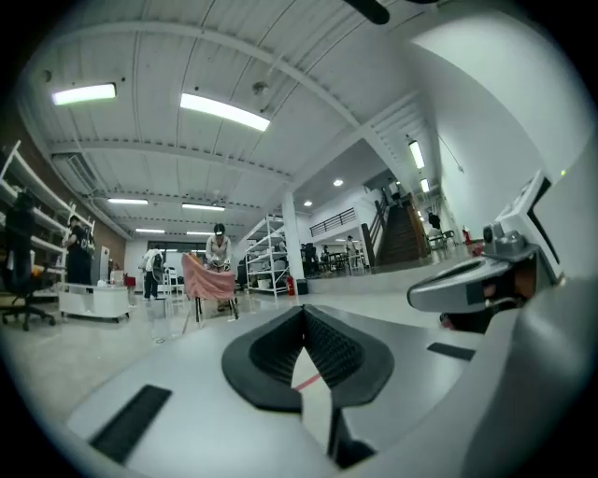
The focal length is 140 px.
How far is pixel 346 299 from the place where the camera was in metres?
1.92

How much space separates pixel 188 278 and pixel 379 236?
214.58 inches

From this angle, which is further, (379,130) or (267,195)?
(267,195)

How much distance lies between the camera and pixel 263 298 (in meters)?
3.01

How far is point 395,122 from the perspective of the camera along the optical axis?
2026 millimetres

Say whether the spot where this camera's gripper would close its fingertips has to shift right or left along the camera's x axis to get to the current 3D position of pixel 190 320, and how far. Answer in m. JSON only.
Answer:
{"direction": "left", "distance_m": 1.422}

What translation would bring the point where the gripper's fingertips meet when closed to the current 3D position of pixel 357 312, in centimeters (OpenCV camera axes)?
(57.6, 73.0, 117.9)

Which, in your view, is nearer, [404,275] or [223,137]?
[404,275]

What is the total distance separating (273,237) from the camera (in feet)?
11.57

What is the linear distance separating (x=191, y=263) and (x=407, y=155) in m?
5.15

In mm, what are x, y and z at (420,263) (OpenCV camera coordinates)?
(1843, 424, 1773)

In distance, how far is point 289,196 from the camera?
3.77 metres

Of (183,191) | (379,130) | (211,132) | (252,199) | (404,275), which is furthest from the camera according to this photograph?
(252,199)

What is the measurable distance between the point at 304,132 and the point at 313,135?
0.22 meters

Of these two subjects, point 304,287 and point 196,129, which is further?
point 304,287

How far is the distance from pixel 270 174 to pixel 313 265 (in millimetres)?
3235

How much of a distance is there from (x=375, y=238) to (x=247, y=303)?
4.14 meters

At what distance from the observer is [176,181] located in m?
2.77

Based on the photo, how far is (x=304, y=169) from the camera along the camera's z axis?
321.2 cm

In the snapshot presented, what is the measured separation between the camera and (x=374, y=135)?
7.297 feet

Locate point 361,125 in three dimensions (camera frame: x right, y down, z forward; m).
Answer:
(1.077, -1.981, 2.010)

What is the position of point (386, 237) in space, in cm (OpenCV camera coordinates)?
(309.5, 4.4, 463.0)

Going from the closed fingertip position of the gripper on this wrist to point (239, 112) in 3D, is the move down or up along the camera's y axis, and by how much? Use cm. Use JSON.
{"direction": "up", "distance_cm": 164.8}

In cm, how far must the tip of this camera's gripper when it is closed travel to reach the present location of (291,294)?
320.6

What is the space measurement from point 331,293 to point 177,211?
217.63 inches

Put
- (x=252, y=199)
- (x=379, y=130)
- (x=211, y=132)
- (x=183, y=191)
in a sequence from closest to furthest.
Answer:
(x=211, y=132), (x=379, y=130), (x=183, y=191), (x=252, y=199)

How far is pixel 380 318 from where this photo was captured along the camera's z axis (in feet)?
3.25
